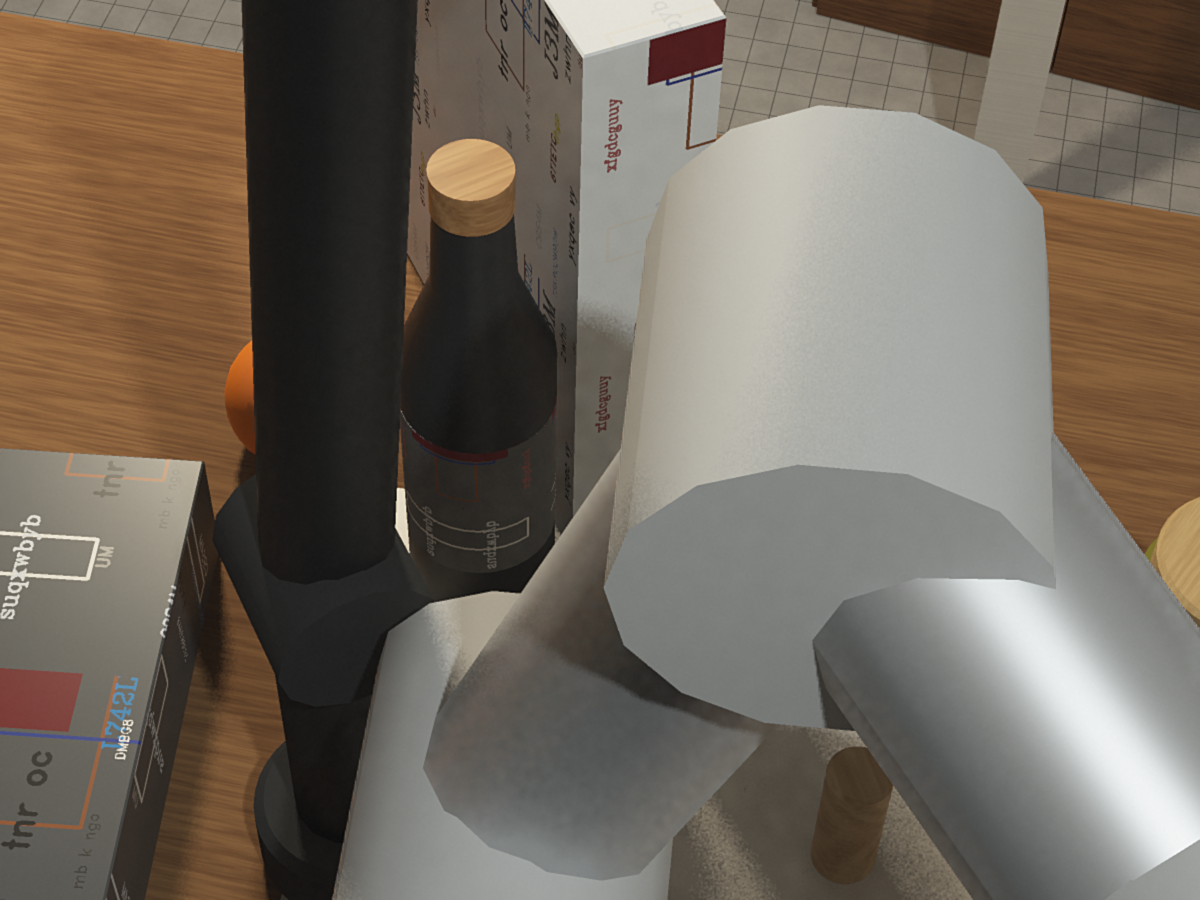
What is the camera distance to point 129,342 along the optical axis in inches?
40.25

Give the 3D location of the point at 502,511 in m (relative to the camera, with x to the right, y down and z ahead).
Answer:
(-0.037, 0.024, 0.867)

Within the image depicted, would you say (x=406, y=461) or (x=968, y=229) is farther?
(x=406, y=461)

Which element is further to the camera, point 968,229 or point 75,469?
point 75,469

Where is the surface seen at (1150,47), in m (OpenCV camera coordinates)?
(0.603, -0.441, 2.479)

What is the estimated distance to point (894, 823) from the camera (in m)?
0.874

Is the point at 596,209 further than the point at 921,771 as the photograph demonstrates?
Yes

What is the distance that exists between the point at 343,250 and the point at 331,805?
10.91 inches

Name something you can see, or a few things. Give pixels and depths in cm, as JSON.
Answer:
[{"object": "cylinder", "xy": [850, 816], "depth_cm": 81.7}]

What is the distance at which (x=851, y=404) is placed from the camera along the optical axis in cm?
45.8

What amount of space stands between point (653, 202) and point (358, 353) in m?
0.210

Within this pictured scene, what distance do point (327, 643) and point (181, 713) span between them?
0.210 meters

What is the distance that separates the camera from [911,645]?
18.71 inches

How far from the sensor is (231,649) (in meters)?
0.919

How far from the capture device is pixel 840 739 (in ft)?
2.944

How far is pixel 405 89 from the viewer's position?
56.7cm

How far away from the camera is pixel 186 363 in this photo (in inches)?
39.97

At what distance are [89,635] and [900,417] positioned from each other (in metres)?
0.475
